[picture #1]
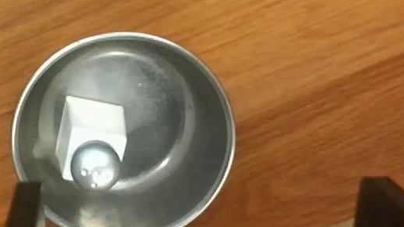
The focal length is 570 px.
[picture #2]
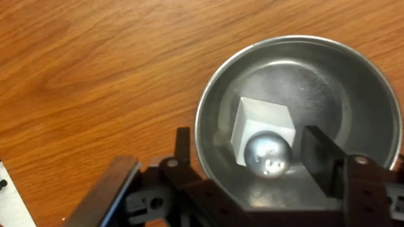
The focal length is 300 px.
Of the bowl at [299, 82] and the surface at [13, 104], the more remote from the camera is the surface at [13, 104].
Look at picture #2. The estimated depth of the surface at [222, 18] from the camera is 21.7 centimetres.
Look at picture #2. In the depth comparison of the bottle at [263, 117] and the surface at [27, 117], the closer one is the bottle at [263, 117].
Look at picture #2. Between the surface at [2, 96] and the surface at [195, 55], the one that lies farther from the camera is the surface at [2, 96].
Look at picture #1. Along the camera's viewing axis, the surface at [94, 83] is 33.5 centimetres out.
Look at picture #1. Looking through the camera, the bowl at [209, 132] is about 32.8 centimetres away.
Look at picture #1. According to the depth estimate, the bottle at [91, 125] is 29.0 centimetres from the camera.
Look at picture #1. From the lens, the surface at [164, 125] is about 34.9 centimetres away.
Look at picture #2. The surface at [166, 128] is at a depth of 24.4 centimetres.
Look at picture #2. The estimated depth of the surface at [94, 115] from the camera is 25.1 centimetres.
